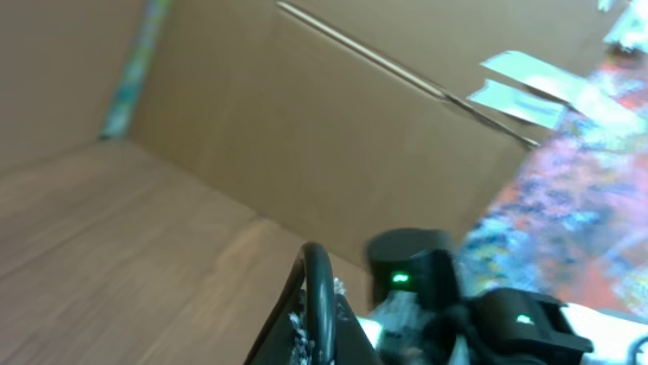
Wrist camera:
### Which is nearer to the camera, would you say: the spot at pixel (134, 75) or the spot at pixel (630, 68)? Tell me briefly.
Should be the spot at pixel (630, 68).

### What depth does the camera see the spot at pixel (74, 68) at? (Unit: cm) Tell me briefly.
I'd say 65 cm.

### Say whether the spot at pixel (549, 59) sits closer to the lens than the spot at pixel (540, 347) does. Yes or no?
no

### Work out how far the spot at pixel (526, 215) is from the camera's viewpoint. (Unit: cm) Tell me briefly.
Around 85 cm.

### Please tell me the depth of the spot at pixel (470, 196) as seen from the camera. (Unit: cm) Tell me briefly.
I'd say 83 cm.

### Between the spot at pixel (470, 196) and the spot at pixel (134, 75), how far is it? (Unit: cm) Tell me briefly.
Roughly 78 cm in a straight line.

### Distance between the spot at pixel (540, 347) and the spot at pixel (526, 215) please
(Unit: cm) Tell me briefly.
Roughly 65 cm in a straight line.

